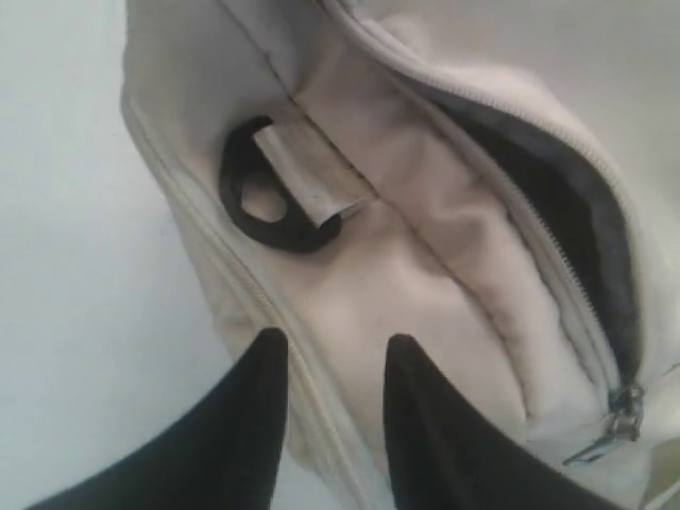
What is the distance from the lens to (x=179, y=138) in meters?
0.17

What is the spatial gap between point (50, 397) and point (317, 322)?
0.19 metres

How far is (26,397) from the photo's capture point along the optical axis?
272 mm

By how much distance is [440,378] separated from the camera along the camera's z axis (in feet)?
0.32

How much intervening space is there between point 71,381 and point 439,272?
0.711 feet

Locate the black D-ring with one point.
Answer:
[262,202]

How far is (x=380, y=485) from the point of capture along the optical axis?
0.15m

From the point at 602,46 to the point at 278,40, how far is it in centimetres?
16.6

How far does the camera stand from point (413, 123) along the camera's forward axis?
16.5 centimetres

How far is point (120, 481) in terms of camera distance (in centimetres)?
6.2

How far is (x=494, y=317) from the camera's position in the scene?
15.4 cm

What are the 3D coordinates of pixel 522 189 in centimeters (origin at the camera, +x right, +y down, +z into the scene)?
(5.4, -1.3, 15.6)

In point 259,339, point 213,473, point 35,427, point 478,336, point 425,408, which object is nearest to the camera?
point 213,473

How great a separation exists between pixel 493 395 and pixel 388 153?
79 millimetres

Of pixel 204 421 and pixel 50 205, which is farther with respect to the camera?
pixel 50 205

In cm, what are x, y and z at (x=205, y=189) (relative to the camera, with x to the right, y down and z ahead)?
(-4.3, -1.4, 16.9)

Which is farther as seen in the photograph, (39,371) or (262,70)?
(39,371)

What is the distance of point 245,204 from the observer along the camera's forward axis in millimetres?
170
